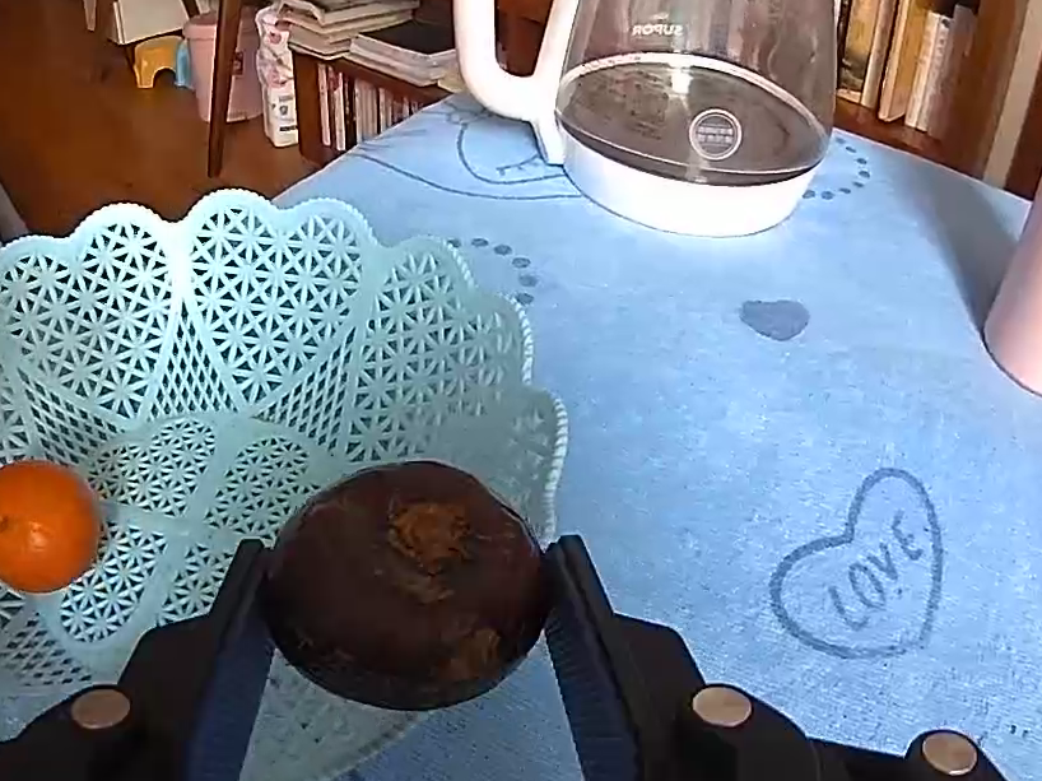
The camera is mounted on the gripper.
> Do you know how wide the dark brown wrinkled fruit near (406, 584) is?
39 mm
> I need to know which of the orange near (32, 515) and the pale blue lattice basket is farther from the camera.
the pale blue lattice basket
